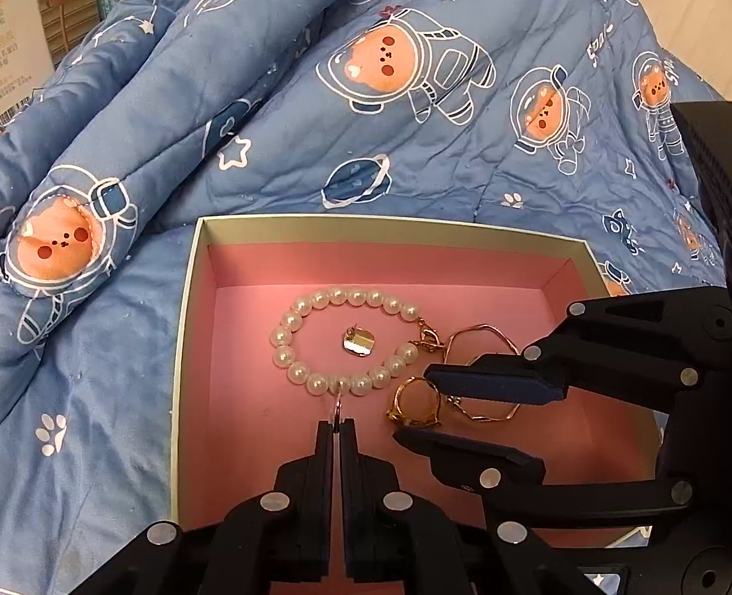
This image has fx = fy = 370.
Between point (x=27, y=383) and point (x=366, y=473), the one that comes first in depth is point (x=366, y=473).
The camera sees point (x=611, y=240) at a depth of twenty-seven centimetres.
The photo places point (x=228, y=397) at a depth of fourteen centimetres.
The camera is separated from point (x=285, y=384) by fifteen centimetres.
